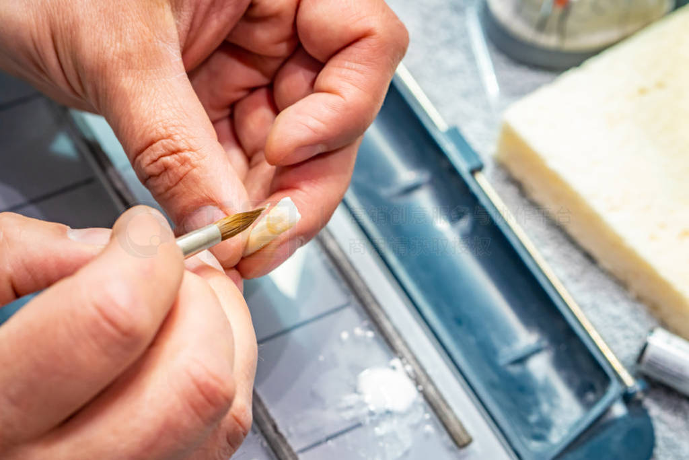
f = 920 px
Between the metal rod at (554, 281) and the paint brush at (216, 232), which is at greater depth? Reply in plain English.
The metal rod is farther.
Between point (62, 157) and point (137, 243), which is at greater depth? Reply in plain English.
Point (62, 157) is farther.
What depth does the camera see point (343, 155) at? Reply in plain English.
Around 0.309 m.
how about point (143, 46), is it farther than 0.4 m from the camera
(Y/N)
N
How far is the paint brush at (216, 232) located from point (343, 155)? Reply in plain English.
Close to 0.076 m.
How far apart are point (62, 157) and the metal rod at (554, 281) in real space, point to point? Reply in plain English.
About 0.190 m, straight-line.
